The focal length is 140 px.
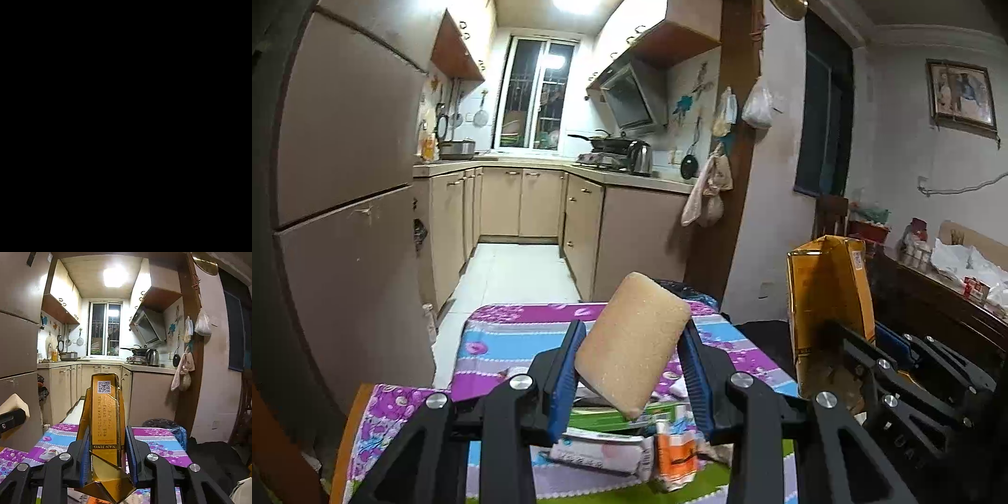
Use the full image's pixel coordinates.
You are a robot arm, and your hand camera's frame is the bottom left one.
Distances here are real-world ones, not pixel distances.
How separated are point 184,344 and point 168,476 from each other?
4.647 feet

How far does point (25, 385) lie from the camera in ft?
2.39

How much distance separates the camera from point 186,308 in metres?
1.22

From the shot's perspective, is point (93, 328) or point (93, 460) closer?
point (93, 460)

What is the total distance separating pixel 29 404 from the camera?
30.92 inches

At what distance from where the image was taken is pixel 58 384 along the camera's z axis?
59.73 inches

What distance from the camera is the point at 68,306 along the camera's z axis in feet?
6.69

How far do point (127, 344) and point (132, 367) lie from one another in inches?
79.52

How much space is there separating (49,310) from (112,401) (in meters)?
2.38

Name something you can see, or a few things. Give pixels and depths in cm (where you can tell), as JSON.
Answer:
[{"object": "sponge", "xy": [11, 407]}, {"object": "fridge", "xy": [0, 346], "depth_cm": 48.3}, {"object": "dark bag", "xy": [160, 422], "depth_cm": 127.9}, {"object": "gold Nan Jing carton", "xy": [107, 418], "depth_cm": 11.1}]

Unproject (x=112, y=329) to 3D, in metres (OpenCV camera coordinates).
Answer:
(-0.295, -1.149, 3.217)

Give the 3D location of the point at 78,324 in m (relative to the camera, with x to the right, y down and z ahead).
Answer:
(-1.039, -1.239, 2.984)

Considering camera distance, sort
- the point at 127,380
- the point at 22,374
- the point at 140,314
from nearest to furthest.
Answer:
the point at 22,374
the point at 127,380
the point at 140,314

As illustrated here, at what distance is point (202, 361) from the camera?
1102 mm

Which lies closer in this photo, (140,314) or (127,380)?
(127,380)

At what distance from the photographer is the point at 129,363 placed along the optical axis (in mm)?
2031

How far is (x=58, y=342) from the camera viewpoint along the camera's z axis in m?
2.49

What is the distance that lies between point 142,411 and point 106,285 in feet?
7.91
